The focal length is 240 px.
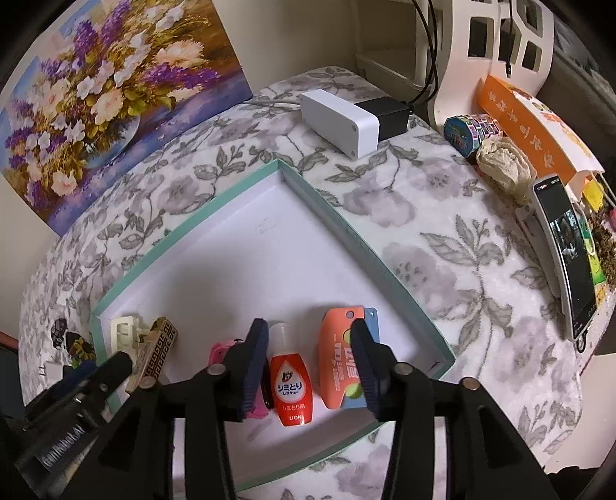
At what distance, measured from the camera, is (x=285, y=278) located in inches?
7.67

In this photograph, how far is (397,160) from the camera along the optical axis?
0.225 metres

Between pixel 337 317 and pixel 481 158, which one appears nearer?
pixel 337 317

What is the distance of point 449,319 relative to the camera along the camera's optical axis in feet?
0.518

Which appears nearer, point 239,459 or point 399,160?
point 239,459

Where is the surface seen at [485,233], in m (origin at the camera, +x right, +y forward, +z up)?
(0.170, 0.177, 0.030)

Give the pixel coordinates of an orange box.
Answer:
[535,127]

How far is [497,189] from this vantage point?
0.193m

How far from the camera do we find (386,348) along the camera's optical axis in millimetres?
89

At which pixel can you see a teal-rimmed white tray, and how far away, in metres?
[329, 210], 0.187 metres

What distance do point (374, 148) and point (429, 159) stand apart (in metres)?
0.066

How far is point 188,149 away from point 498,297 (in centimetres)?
44.1

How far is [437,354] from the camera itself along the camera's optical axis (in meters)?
0.143

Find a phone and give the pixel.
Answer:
[566, 254]

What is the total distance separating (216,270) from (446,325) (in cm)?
20.4

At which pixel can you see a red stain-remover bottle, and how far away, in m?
(289,377), 0.145 m

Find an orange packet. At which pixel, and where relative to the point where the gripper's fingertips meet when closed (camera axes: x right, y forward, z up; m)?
[341, 362], offset (0.021, 0.013, -0.026)

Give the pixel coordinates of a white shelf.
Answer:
[497, 42]

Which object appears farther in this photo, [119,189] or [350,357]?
[119,189]

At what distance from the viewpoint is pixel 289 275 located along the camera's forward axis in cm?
19.5

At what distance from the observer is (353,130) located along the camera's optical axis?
0.201 metres

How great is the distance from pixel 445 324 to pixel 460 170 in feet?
0.561

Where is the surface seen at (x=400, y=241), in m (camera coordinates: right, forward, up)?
(0.080, 0.191, 0.020)
